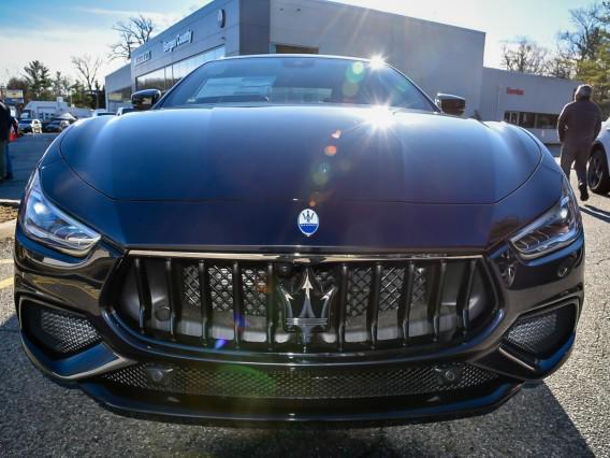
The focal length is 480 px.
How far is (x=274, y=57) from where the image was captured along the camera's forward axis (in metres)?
3.00

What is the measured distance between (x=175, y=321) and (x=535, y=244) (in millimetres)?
1030

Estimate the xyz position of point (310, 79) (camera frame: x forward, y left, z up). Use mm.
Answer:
(2711, -33, 849)

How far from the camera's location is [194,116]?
1868 millimetres

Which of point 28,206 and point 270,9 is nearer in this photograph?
point 28,206

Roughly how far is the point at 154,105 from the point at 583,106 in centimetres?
662

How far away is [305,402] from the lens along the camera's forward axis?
1269 mm

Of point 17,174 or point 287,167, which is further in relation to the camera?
point 17,174

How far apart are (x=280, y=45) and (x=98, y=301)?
20038 mm

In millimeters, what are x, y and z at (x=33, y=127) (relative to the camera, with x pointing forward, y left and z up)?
(32437, 18453, 6905)

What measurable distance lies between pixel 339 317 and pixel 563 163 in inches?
273

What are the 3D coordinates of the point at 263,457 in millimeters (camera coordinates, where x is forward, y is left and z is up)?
(1490, 129, -711)

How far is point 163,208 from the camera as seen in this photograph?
4.33 feet

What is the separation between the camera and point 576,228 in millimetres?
1500

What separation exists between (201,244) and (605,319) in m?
2.40

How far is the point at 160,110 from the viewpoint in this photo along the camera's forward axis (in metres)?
2.05

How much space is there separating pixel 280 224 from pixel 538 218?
0.76m

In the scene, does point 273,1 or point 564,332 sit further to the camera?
point 273,1

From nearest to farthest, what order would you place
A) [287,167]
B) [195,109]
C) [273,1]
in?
1. [287,167]
2. [195,109]
3. [273,1]

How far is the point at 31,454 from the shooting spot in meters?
1.50

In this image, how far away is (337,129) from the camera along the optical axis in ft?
5.60

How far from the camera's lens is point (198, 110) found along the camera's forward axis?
1990 mm

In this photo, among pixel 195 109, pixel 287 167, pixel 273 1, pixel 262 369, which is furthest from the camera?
pixel 273 1
